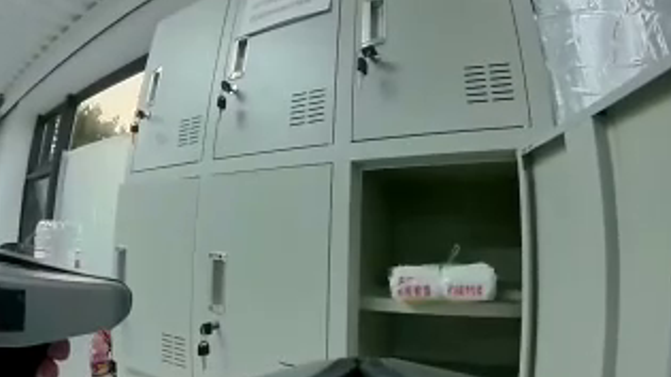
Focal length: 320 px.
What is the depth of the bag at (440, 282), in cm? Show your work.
Real size ~ 14.3 cm
Endpoints: (388, 282), (495, 282)
Size in pixels = 495 - 388 = 107 px
Depth = focal length * real size / size in pixels = 320 * 14.3 / 107 = 42.8 cm
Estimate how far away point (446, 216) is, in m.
0.796
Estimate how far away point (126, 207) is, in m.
0.636
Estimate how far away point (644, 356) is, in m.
0.192
